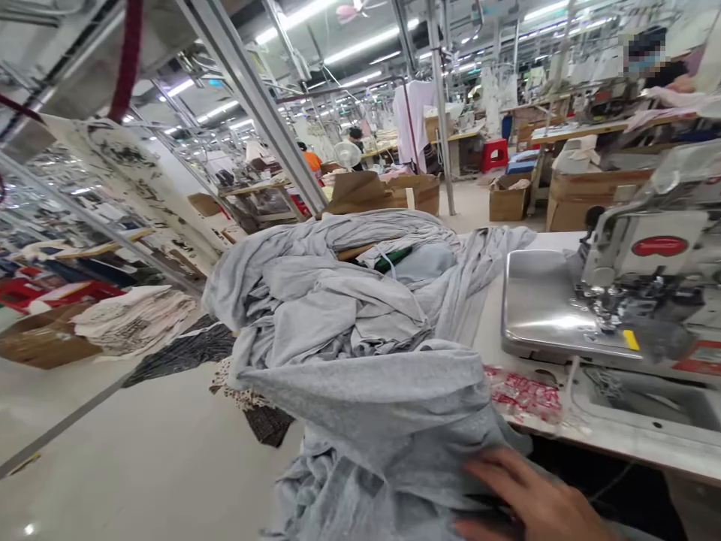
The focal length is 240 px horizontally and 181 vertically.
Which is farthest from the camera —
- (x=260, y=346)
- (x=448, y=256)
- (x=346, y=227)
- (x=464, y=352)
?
(x=346, y=227)

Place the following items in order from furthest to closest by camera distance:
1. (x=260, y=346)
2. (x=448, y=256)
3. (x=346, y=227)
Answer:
(x=346, y=227)
(x=448, y=256)
(x=260, y=346)

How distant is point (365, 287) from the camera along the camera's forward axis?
0.440m

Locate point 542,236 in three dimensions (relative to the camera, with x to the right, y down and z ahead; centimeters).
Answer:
(45.0, -11.1, 54.2)

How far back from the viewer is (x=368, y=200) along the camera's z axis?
2.375 feet

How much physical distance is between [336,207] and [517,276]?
0.543 meters

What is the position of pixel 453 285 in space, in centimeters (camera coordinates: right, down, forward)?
(18.1, 3.8, 44.0)

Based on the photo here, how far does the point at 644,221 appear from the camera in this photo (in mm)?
174

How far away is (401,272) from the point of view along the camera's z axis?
1.743 ft

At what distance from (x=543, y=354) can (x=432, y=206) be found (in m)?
2.024

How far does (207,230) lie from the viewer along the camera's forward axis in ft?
1.825

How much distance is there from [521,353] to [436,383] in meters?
0.145

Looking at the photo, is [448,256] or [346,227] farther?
[346,227]

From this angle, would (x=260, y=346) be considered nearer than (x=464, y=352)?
No

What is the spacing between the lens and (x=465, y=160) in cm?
353.8

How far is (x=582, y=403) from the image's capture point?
0.255 m

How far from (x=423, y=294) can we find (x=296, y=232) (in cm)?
37.4

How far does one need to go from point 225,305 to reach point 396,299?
366 mm

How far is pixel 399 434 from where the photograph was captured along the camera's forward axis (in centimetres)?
27.9

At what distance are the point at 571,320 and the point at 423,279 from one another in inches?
11.24

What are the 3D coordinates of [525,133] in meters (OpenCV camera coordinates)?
(1.815, -2.001, 2.443)

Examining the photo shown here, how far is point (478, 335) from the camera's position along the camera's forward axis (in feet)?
1.218

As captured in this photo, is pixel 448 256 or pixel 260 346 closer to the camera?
pixel 260 346
